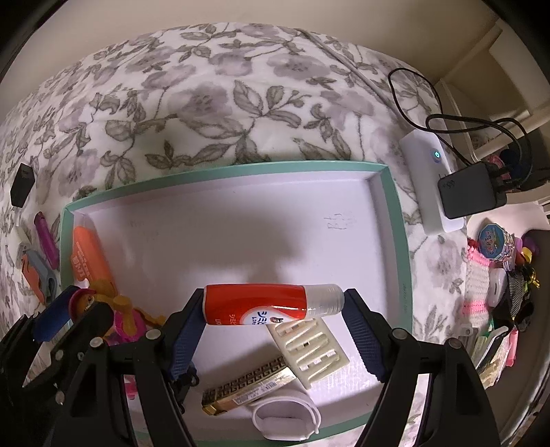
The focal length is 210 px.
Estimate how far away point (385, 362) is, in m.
0.06
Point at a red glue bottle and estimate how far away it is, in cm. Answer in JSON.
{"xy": [228, 304], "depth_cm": 9.6}
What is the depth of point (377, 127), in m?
0.19
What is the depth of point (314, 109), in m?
0.18
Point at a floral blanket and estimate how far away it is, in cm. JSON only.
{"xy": [184, 98], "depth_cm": 16.9}
